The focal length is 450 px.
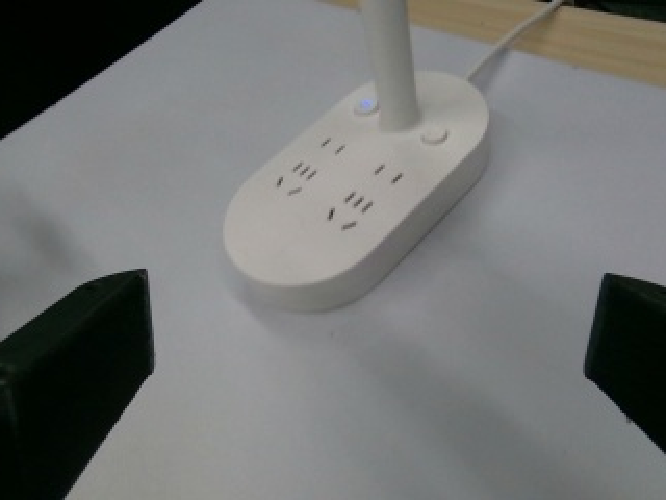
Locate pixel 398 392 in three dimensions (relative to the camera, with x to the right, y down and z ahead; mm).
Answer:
(30, 66, 210)

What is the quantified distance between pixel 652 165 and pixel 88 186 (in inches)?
15.38

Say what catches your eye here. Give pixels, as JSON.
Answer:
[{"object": "thin white cord", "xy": [515, 34]}]

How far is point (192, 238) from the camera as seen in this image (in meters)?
0.299

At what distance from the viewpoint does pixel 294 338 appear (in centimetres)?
23.9

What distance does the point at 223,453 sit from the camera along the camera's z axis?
0.699 feet

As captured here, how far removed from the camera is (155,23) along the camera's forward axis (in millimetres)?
549

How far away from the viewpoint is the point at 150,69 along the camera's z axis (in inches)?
17.83

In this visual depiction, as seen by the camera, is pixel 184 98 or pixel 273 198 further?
pixel 184 98

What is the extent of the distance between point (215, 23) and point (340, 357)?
0.405 metres

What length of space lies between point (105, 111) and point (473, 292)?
0.383 meters

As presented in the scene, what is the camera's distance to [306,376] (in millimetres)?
225

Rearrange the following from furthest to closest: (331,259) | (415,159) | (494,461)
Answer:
1. (415,159)
2. (331,259)
3. (494,461)

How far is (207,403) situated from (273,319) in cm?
5.4

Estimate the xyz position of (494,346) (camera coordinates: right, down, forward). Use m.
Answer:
(0.075, 0.045, 0.211)

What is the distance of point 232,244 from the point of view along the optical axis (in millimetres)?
246

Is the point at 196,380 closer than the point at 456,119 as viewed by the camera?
Yes

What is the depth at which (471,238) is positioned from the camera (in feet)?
0.813
